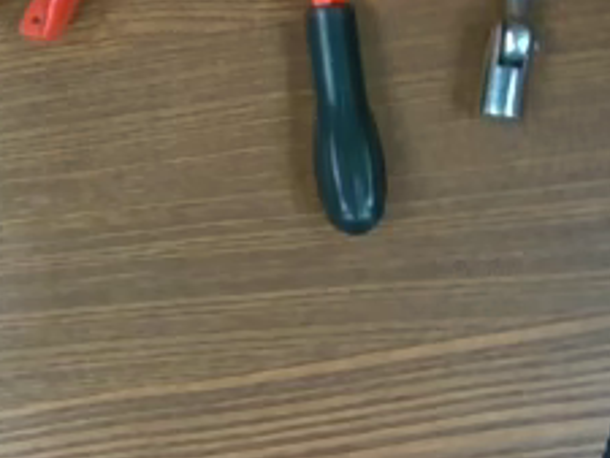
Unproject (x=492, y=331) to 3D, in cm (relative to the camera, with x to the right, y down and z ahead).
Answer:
(6.1, 3.4, 31.6)

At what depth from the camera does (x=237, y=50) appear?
1.009ft

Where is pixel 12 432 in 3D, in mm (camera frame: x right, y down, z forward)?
(-103, 71, 305)

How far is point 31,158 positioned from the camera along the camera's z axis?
0.994 ft

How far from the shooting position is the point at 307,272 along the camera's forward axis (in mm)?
311

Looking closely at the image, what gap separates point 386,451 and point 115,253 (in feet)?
0.374

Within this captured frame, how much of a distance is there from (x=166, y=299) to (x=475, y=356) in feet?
0.350

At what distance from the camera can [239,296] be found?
30.9 cm

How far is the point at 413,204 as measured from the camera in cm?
31.3

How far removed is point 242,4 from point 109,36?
0.160ft

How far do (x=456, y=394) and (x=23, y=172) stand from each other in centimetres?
16.8

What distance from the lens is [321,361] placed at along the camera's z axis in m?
0.312

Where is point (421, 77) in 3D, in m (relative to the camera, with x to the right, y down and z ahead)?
(0.039, -0.053, 0.312)

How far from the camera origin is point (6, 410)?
304 millimetres

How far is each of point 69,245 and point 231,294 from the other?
0.060 meters

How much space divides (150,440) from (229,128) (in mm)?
111

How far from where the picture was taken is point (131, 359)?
0.307 metres

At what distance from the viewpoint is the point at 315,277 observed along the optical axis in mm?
311
